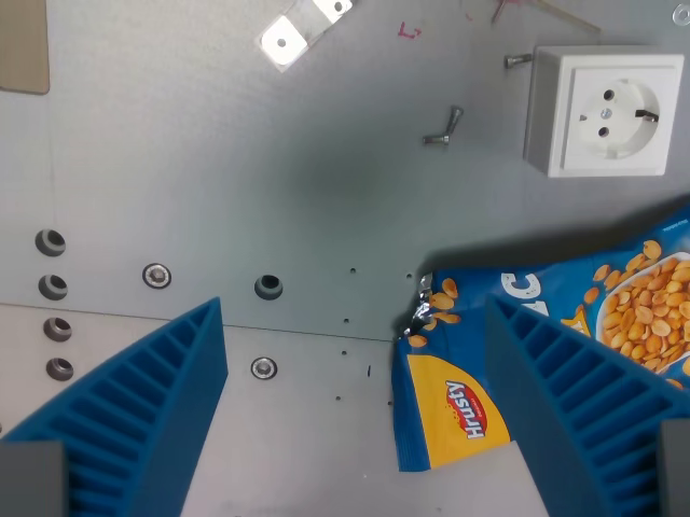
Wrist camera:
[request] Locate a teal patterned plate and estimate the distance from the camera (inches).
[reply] I can't see the teal patterned plate here.
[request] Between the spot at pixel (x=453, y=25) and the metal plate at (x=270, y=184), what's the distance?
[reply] My estimate is 6.4 in.
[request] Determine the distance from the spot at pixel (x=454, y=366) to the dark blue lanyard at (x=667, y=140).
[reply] I can't tell, because I don't see any dark blue lanyard.
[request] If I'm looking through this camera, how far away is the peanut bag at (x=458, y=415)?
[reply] Maybe 20.0 in.
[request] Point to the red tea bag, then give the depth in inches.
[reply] I don't see any red tea bag in this image.
